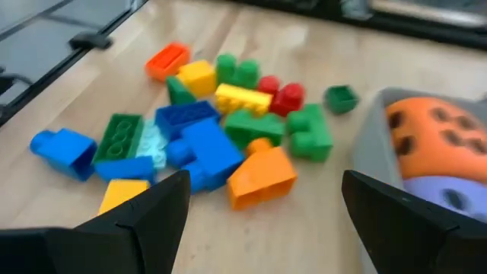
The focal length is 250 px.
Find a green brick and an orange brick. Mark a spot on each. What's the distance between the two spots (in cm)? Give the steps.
Green brick: pixel (117, 148), depth ≈ 24.1 cm
Orange brick: pixel (261, 182), depth ≈ 21.8 cm
Difference in the image plane ≈ 14.4 cm
Depth difference = 24.1 - 21.8 = 2.3 cm
Total distance = √(difference in the image plane² + depth difference²) = √(14.4² + 2.3²) = 14.6 cm
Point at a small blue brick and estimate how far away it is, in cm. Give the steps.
Location: (66, 148)
Edge pixels: (33, 137), (91, 161)
Apparent span = √((91 - 33)² + (161 - 137)²) = 63 px
Real span ≈ 5.7 cm
Depth = focal length · real span / apparent span = 250 · 5.7 / 63 = 22.6 cm
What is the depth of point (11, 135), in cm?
26.1
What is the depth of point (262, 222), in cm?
22.7
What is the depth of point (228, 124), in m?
0.258
